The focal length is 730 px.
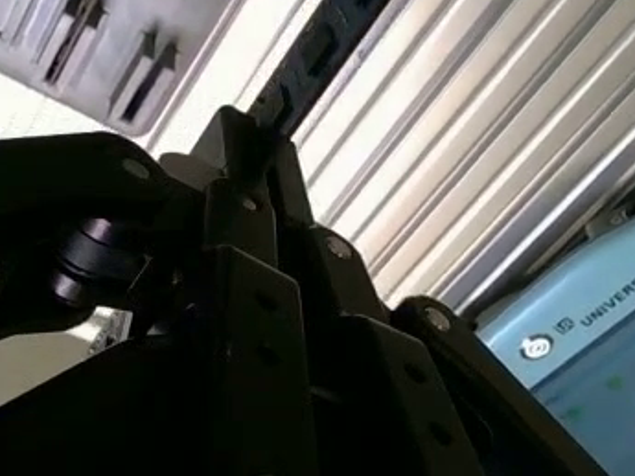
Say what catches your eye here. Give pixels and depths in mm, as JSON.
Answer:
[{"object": "ram", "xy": [341, 11], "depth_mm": 132}]

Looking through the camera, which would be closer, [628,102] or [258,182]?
[258,182]

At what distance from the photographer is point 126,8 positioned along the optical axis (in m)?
0.292

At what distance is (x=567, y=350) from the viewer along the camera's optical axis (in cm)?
40.1

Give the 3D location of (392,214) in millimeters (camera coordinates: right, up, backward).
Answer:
(38, 13, -383)

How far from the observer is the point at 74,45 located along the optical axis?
0.916ft

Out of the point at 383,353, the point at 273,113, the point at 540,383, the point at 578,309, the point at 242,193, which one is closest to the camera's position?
the point at 383,353

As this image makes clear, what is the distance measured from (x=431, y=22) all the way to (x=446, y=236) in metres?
0.118

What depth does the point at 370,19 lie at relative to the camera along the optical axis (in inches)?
5.10

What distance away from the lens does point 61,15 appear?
28.6cm

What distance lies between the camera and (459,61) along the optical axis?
1.108 feet

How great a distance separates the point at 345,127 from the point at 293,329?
0.267 m

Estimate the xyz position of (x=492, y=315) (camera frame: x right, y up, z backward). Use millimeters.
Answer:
(89, -39, -400)

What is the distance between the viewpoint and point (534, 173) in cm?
38.1

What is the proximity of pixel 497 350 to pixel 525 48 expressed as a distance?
5.99 inches

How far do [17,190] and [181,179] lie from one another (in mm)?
37

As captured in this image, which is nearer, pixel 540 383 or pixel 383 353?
pixel 383 353

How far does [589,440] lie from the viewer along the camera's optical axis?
1.498 ft
